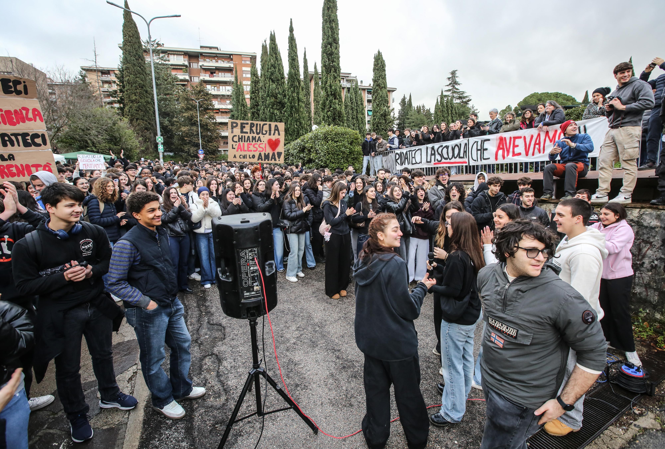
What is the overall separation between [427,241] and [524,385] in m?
4.67

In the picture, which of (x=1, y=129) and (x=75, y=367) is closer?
(x=75, y=367)

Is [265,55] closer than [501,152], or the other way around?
[501,152]

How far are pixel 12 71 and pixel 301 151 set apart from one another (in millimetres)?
18260

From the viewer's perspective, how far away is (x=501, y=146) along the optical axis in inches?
323

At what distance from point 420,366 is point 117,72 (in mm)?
51453

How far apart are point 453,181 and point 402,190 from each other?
3.69m

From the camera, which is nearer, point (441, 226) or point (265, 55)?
point (441, 226)

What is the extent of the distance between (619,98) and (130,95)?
42260 millimetres

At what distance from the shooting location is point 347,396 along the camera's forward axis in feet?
11.1

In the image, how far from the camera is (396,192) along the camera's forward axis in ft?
20.6

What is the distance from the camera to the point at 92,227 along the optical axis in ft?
10.1

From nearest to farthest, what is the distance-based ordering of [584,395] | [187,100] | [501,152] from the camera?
1. [584,395]
2. [501,152]
3. [187,100]

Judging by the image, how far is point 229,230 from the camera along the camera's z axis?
98.4 inches

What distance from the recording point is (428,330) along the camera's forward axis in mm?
4648

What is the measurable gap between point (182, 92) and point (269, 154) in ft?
130

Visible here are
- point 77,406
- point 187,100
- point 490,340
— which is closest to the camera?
point 490,340

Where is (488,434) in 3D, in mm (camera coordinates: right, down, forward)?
(1037, 1400, 2104)

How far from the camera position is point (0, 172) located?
443 centimetres

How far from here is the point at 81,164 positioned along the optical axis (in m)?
11.6

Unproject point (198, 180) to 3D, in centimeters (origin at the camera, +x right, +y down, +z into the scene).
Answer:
(-382, -124, 897)

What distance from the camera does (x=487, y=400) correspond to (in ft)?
6.98

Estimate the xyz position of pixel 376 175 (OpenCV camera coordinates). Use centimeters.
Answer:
(192, -216, 1383)
